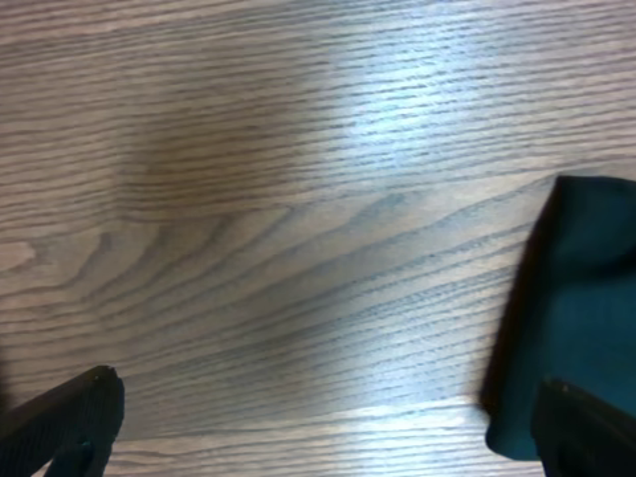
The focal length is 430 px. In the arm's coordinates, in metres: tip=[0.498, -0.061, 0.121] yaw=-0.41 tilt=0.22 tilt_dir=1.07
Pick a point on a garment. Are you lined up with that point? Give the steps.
Garment: pixel (630, 313)
Where the gripper would land: (323, 249)
Gap right in the image ≈ 0.161 m
Gap up in the image ≈ -0.034 m
Image right, in the arm's axes = (cos(yaw), sin(yaw)) = (cos(-0.41), sin(-0.41)) = (0.917, -0.399)
Image up, in the arm's axes = (-sin(yaw), cos(yaw)) = (0.399, 0.917)
Move = gap right * image right + gap up * image up = 0.161 * (0.917, -0.399) + (-0.034) * (0.399, 0.917) = (0.134, -0.095) m
Goal = tip + move = (0.498, -0.061) + (0.134, -0.095) = (0.632, -0.156) m
Length of the move = sqrt(0.134^2 + (-0.095)^2) = 0.164 m
Lined up (within 0.02 m)? 0.164 >= 0.02, so no
